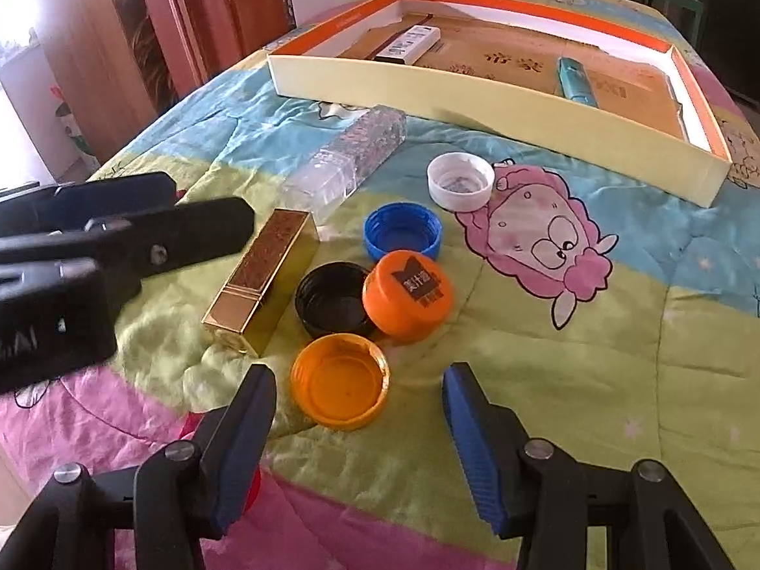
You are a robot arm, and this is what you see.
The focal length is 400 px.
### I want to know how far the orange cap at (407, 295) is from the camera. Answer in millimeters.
About 126 millimeters

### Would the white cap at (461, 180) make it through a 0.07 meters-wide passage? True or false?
True

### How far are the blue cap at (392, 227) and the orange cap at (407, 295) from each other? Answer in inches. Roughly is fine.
About 2 inches

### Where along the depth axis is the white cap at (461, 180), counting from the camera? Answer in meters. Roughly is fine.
About 0.18 meters

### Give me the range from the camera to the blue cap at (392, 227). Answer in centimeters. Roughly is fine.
About 16 centimeters

